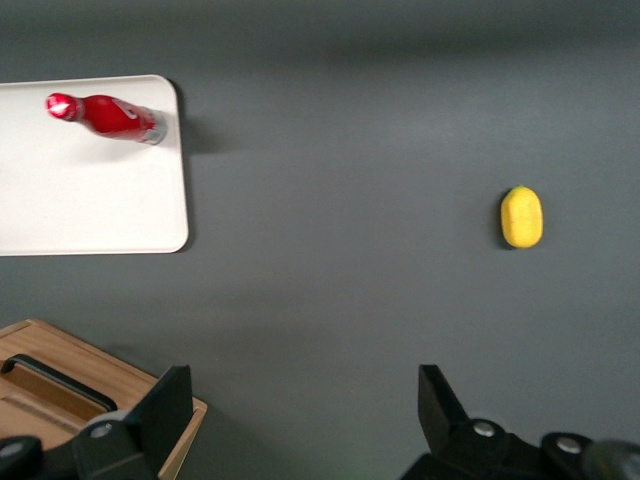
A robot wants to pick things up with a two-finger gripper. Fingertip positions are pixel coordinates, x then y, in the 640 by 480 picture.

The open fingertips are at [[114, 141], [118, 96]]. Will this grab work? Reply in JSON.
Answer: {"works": false, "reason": "misses"}

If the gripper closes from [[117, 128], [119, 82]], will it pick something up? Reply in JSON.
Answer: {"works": false, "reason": "misses"}

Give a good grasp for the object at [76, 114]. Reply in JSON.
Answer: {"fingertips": [[84, 134], [89, 89]]}

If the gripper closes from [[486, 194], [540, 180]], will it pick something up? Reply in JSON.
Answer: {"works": false, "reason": "slips"}

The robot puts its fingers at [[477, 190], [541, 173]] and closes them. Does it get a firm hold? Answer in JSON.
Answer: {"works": false, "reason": "slips"}

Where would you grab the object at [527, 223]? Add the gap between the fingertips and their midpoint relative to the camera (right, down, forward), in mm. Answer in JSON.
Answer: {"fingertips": [[491, 238], [542, 196]], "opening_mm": 90, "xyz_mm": [272, -32, 544]}

